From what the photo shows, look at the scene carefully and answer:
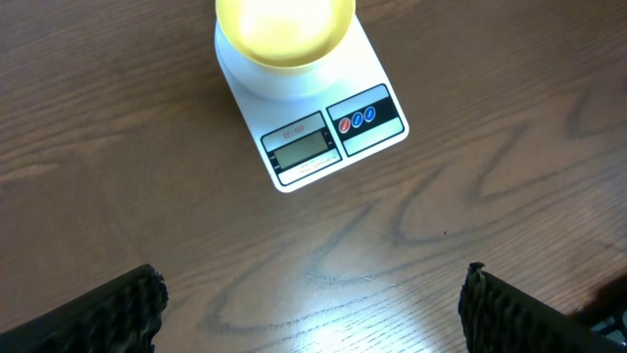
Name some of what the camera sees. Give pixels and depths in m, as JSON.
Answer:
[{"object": "pale yellow bowl", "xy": [284, 35], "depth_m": 0.309}, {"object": "scale", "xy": [257, 108], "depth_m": 0.321}]

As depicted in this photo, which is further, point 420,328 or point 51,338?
point 420,328

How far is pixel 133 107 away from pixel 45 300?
0.214m

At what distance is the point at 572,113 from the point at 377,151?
231 mm

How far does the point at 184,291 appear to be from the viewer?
0.323 metres

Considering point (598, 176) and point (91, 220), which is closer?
point (91, 220)

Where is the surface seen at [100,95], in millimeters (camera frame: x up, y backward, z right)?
(88, -341, -233)

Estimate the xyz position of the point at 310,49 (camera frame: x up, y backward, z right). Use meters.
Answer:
(0.122, -0.304, -0.006)

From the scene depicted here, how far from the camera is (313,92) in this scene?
314 millimetres

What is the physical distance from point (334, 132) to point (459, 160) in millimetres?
143

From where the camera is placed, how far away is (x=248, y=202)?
0.335 meters

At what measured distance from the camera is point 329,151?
0.326m

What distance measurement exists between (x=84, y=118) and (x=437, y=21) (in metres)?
0.406

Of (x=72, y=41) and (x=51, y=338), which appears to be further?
(x=72, y=41)

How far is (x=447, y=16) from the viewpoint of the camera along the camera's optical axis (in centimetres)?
36.6

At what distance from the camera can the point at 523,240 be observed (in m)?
0.341

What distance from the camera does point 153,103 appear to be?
0.342 metres

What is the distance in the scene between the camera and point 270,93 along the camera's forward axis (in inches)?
12.34
